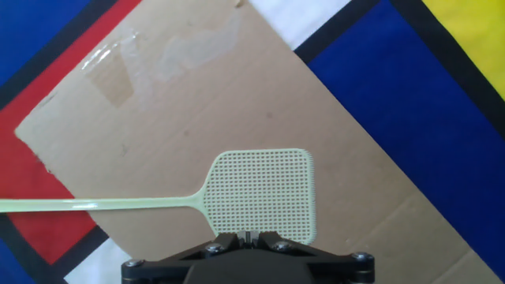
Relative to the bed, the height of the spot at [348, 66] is 0cm.
